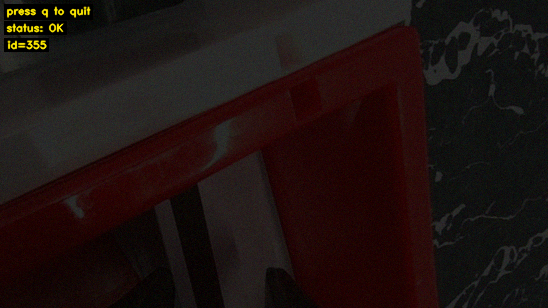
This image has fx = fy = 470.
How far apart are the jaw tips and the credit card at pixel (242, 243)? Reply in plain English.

Approximately 2.9 centimeters.

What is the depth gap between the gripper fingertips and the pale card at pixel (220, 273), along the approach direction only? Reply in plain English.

Close to 1.3 centimeters.

